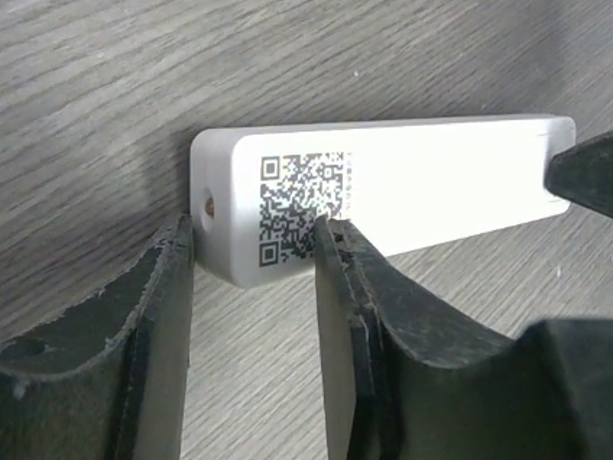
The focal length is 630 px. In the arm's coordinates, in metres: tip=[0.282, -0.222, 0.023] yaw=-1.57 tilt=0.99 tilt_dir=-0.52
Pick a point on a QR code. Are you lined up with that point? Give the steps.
QR code: at (305, 180)
Where the gripper would land if lowered straight down: (264, 230)
Error right in the picture ≈ 0.007 m
Error up in the picture ≈ 0.012 m
Picture right, in the arm's axes = (cos(yaw), sin(yaw)) = (cos(-1.57), sin(-1.57)) = (0.001, -1.000)
Picture up, in the arm's axes = (-sin(yaw), cos(yaw)) = (1.000, 0.001)
Move = error right × picture right + error up × picture up = 0.007 × (0.001, -1.000) + 0.012 × (1.000, 0.001) = (0.012, -0.007) m
New position = tip + move = (0.282, -0.222) + (0.012, -0.007) = (0.294, -0.229) m
Length of the move = √(0.012² + (-0.007)²) = 0.014 m
Lined up (within 0.02 m)? 0.014 < 0.02, so yes
